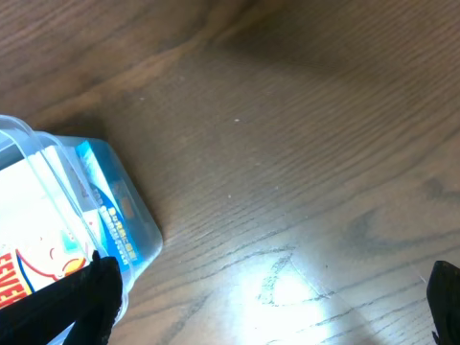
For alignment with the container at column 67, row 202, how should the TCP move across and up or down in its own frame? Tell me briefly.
Shift 0.138 m left and 0.033 m down.

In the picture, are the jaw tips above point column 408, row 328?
Yes.

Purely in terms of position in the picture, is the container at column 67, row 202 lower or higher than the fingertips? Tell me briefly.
In the picture, the container at column 67, row 202 appears higher than the fingertips.

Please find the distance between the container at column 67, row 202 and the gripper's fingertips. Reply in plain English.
Straight-line range from the fingertips to the container at column 67, row 202: 0.176 m.

